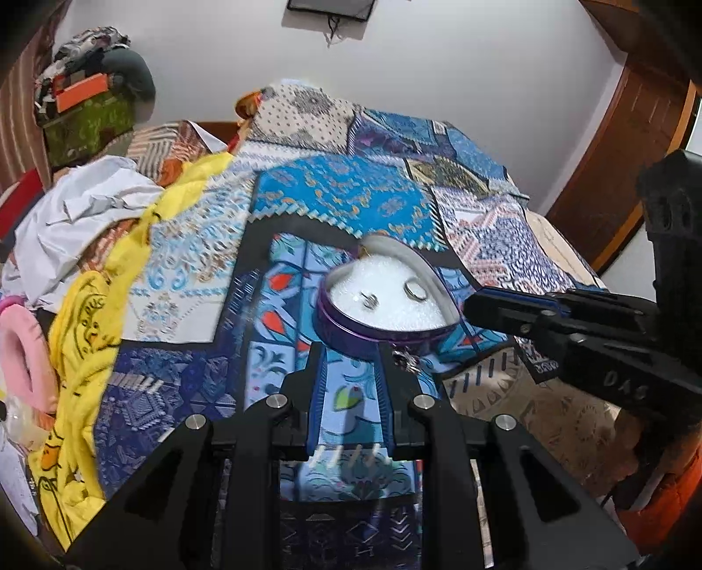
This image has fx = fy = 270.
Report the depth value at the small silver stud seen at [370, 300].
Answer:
About 0.184 metres.
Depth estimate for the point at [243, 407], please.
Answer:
About 0.132 metres.
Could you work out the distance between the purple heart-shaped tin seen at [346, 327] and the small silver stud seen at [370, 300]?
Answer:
About 0.029 metres.
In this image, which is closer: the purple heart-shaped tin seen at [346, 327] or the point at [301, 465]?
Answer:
The point at [301, 465].
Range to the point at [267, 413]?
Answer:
About 0.071 metres.
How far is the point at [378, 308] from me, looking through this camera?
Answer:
About 0.182 metres.
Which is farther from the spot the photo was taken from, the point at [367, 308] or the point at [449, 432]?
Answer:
The point at [367, 308].
